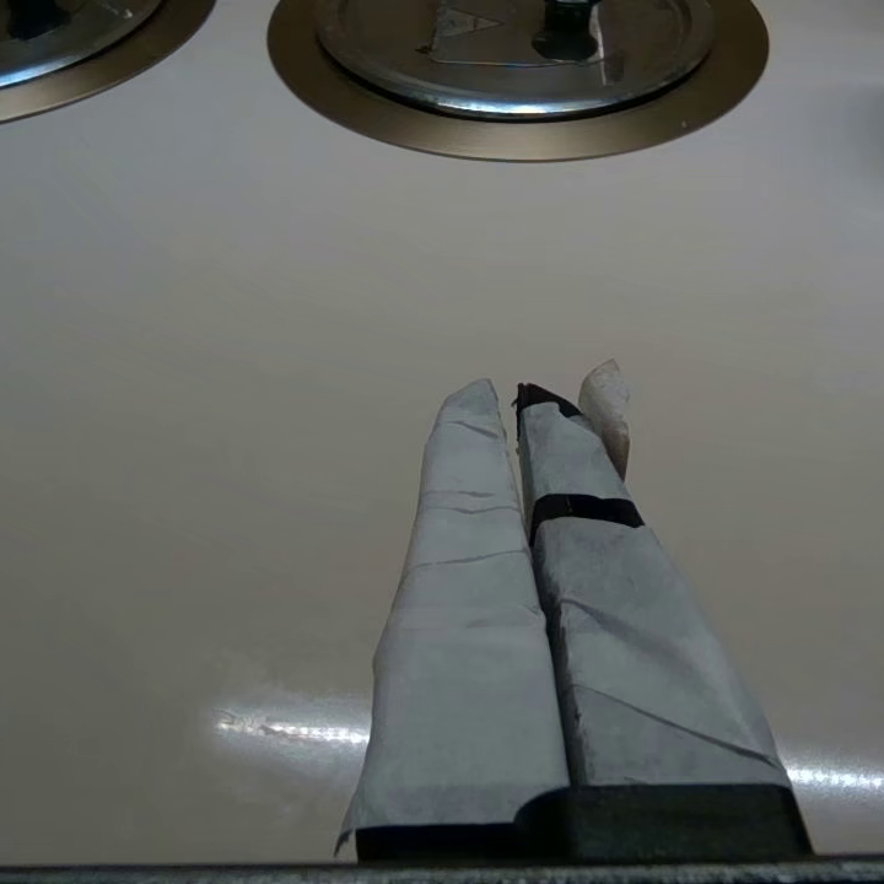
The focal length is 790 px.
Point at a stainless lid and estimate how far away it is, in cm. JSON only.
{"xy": [492, 59], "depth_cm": 41.5}
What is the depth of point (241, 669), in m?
0.232
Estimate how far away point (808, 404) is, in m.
0.290
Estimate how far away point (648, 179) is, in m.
0.368
